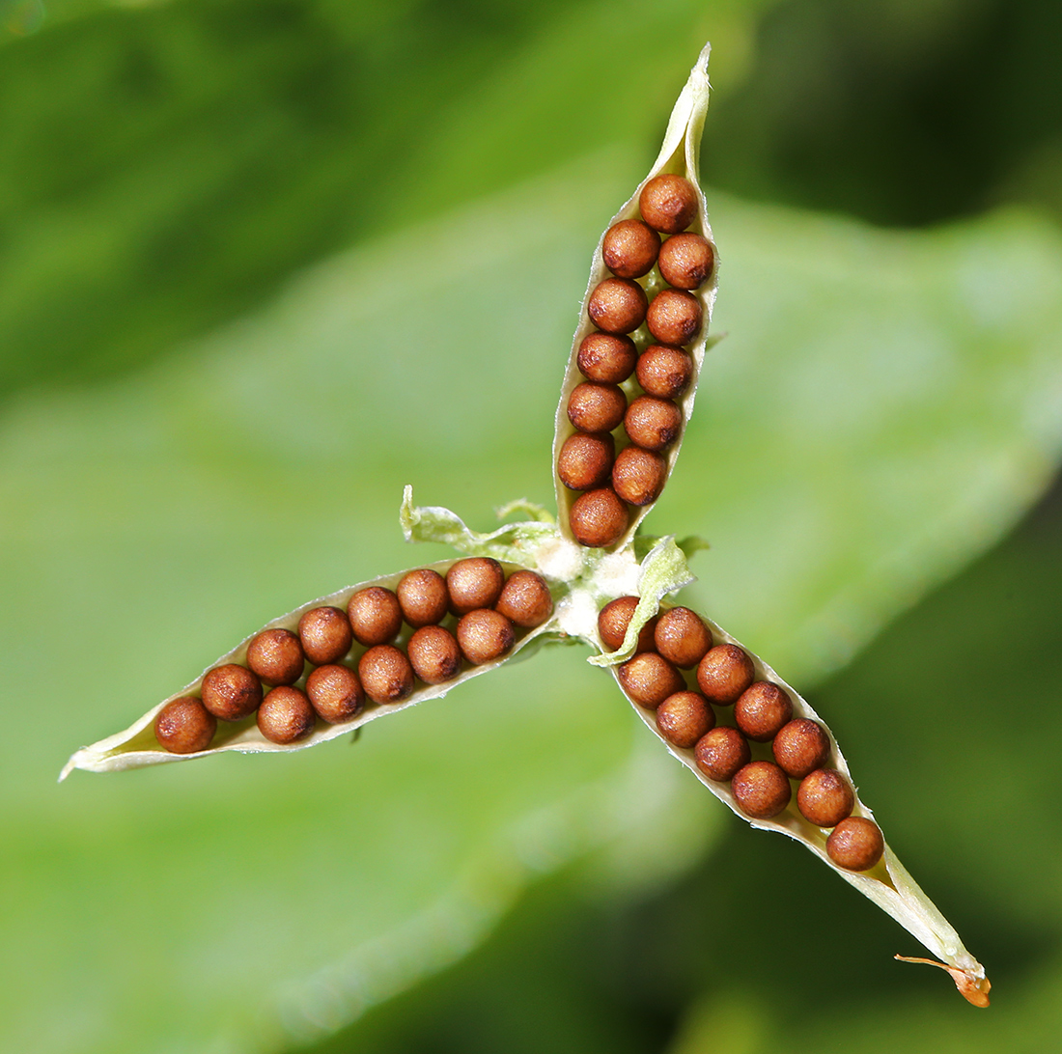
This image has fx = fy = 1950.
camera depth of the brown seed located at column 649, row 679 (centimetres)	5.2
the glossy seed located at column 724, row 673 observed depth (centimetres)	5.2
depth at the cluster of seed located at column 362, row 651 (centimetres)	5.5
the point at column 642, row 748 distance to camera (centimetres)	6.7
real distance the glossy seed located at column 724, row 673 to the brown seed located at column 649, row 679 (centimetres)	0.2
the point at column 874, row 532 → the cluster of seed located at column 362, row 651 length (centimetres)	2.1
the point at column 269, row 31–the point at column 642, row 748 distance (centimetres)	2.9
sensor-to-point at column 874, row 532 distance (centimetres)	6.8
